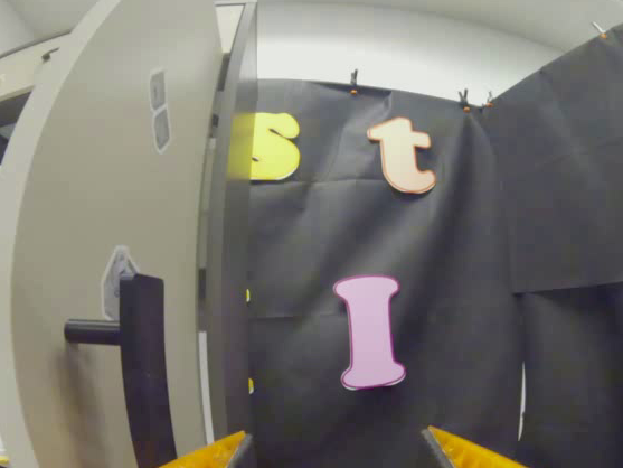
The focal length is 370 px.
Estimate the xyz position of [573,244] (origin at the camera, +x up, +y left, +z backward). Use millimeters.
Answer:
(4, -622, -693)

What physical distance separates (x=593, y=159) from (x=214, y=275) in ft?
2.790

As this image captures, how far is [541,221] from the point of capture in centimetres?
79.5

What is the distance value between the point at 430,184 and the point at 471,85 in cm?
55.4

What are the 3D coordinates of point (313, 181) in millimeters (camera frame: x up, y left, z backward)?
(159, -6, -951)

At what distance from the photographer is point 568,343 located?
669 mm

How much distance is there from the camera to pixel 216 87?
379 mm

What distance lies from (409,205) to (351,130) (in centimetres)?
30.9

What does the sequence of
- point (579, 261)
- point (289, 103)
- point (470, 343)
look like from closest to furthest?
1. point (579, 261)
2. point (470, 343)
3. point (289, 103)

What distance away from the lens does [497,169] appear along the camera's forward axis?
97.7 cm

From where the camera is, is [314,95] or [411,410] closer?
[411,410]

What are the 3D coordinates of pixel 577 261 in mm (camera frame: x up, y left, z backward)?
(-40, -626, -675)

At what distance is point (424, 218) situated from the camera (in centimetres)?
92.7

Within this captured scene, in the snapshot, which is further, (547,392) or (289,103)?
(289,103)

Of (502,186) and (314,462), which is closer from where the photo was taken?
(314,462)

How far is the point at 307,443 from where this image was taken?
0.718 metres

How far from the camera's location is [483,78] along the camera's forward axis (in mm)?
1129

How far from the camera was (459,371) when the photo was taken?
2.654ft

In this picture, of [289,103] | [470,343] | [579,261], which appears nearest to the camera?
[579,261]

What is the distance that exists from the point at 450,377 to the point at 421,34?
140.5 cm

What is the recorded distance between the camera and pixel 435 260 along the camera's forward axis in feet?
2.941

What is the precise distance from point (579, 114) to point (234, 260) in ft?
2.895

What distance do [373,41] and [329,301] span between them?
3.550ft
